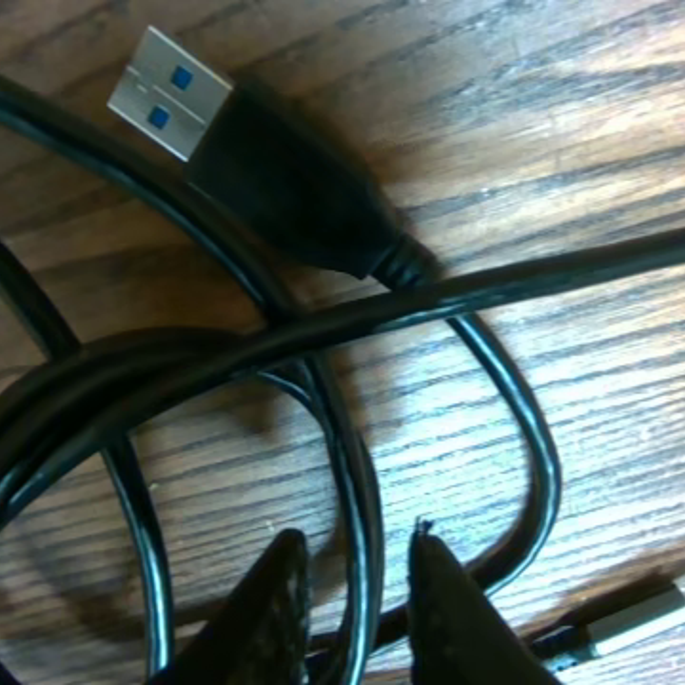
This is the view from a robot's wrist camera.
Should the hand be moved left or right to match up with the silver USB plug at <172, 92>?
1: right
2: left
2
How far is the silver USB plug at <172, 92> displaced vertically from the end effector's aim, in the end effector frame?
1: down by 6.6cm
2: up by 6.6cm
2
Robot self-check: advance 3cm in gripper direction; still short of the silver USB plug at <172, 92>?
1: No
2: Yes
1
